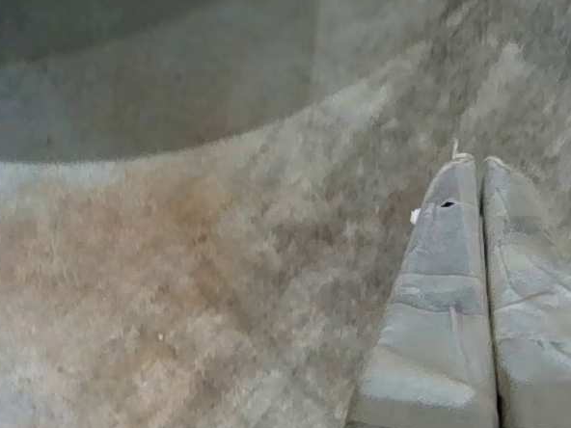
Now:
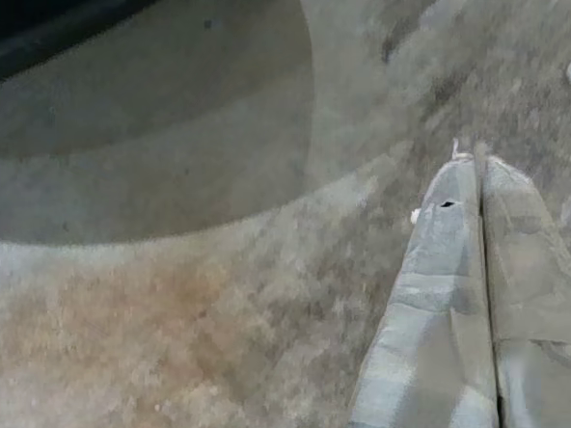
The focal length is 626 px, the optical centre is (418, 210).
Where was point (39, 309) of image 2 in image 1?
[29, 233]
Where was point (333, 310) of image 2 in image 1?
[343, 235]
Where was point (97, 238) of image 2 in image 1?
[85, 155]
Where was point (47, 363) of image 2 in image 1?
[44, 290]
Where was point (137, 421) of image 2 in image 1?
[140, 350]
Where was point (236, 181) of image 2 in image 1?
[234, 90]
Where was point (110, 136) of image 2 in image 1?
[90, 37]
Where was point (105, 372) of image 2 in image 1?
[104, 299]
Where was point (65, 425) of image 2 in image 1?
[67, 353]
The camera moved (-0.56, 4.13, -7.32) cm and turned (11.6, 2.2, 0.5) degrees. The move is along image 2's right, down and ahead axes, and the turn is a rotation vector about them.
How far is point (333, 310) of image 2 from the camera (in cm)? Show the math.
In image 1: (343, 235)
Lens distortion: small
Without the rotation = (343, 235) rotated by (-11.6, -2.2, -0.5) degrees = (317, 366)
Parallax in y = 366 - 310 = 56 px
Pixels from centre = 366 - 210 = 156 px
Depth = (focal length * move down - pixels from centre * move ahead) / parallax = (626 * 4.13 - 156 * (-7.32)) / 56 = (2585.38 - (-1141.92)) / 56 = 3727.3 / 56 = 66.6 cm
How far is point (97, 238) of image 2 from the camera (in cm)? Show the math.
In image 1: (85, 155)
Lens distortion: small
Without the rotation = (85, 155) rotated by (-11.6, -2.2, -0.5) degrees = (52, 285)
Parallax in y = 285 - 238 = 47 px
Pixels from centre = 285 - 210 = 75 px
Depth = (focal length * move down - pixels from centre * move ahead) / parallax = (626 * 4.13 - 75 * (-7.32)) / 47 = (2585.38 - (-549)) / 47 = 3134.38 / 47 = 66.7 cm
